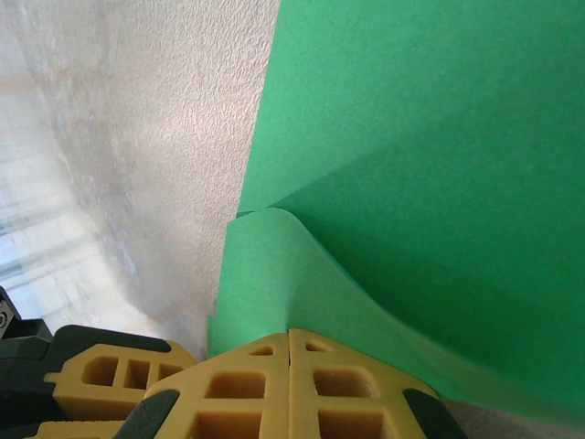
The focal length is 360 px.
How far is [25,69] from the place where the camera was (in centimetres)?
18.1

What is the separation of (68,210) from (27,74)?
8.0 centimetres

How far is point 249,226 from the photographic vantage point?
87 millimetres

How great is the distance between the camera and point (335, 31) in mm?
56

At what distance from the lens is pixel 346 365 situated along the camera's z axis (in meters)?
0.072

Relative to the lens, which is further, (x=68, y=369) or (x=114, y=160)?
(x=114, y=160)

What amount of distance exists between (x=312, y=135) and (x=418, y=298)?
34 millimetres

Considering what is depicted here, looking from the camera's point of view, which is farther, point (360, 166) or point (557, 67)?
point (360, 166)

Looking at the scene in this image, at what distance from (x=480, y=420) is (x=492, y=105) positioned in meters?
0.053

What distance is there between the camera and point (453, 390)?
2.51 inches

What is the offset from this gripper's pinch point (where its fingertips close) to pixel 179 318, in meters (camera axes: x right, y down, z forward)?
(-0.046, 0.008, 0.054)

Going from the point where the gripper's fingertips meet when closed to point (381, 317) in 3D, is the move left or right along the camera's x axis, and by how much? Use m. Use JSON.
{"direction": "right", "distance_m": 0.017}

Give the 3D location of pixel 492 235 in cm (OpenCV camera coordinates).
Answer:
(2.8, 0.3, 5.0)

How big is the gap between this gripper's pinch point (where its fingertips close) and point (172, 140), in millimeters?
66

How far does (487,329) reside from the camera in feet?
0.182

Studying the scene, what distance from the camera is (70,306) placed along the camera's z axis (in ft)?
1.168

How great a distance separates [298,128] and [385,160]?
0.061 feet

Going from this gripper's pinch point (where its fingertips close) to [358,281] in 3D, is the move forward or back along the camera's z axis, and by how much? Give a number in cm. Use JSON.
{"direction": "back", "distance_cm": 2.4}

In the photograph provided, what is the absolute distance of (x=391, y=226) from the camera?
6.1 cm

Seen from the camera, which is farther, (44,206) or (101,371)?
(44,206)

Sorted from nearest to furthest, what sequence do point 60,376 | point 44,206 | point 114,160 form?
point 60,376
point 114,160
point 44,206

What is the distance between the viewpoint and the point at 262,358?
0.075 meters

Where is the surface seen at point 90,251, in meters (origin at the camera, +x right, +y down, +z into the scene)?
(-0.122, 0.020, 0.217)

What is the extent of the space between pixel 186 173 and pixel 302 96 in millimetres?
51

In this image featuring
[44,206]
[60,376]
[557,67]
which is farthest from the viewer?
[44,206]

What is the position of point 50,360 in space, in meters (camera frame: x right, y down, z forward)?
(-0.079, 0.047, 0.117)

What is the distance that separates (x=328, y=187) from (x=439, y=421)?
0.138 feet
